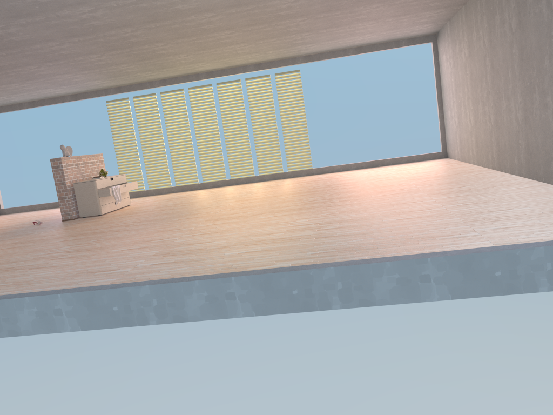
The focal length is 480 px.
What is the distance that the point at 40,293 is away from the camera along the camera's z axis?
2.87 m

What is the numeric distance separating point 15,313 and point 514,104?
5.58m

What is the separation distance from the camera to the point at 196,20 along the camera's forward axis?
6.08 m

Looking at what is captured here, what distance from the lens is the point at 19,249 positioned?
566 centimetres

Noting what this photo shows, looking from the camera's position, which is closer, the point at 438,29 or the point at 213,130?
the point at 438,29

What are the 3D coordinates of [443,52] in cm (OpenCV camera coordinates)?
(317, -294, 911)

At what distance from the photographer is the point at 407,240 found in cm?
347

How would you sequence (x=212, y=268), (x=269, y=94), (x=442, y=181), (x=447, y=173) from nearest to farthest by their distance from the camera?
(x=212, y=268) < (x=442, y=181) < (x=447, y=173) < (x=269, y=94)

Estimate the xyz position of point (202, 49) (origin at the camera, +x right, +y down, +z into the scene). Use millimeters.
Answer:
(-1209, -2591, 7855)

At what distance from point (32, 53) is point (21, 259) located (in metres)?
3.16

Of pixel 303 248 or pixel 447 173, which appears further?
pixel 447 173

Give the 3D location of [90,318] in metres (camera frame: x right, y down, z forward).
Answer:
(-1.09, 0.65, 2.80)

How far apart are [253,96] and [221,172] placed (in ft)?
5.78

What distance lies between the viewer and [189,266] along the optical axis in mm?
3615

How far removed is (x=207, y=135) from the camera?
34.4 feet

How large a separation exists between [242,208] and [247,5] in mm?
2546

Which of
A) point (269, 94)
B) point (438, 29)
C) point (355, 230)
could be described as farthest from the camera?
point (269, 94)

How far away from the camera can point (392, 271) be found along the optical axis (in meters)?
2.52

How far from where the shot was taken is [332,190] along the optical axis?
279 inches

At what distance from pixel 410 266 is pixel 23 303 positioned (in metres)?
2.24

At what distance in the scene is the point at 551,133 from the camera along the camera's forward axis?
190 inches

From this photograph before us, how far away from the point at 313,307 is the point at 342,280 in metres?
0.22
